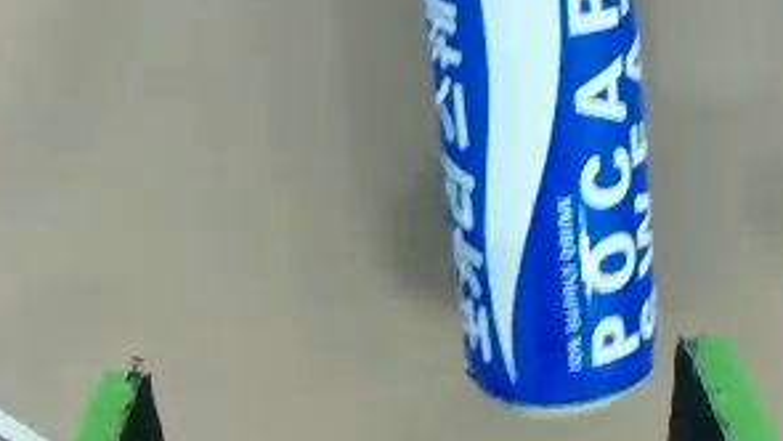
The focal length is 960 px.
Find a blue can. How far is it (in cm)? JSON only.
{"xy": [534, 136], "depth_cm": 21.7}
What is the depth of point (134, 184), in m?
0.291
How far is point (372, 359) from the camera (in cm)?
29.2
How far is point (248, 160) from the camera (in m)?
0.284
